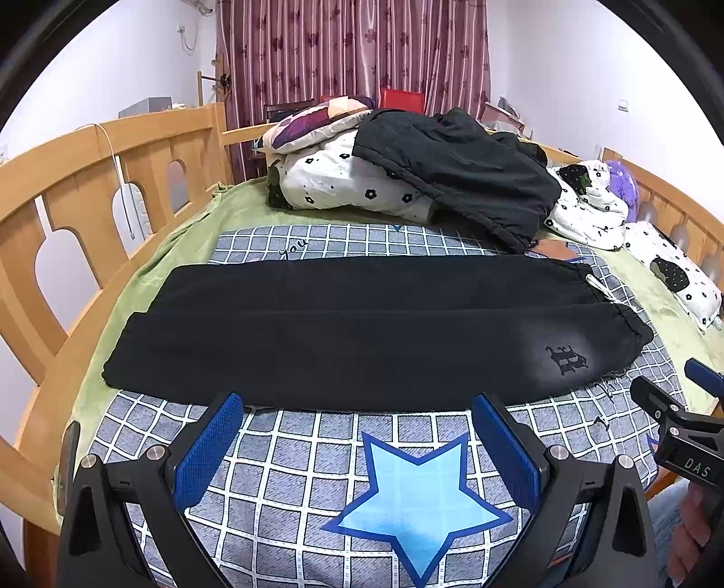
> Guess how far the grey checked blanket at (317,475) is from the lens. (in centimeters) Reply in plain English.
Somewhere near 23.2 cm.
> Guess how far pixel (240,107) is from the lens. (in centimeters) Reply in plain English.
Somewhere near 170.8 cm.
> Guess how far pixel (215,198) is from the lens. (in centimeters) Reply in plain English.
Somewhere near 86.0 cm.
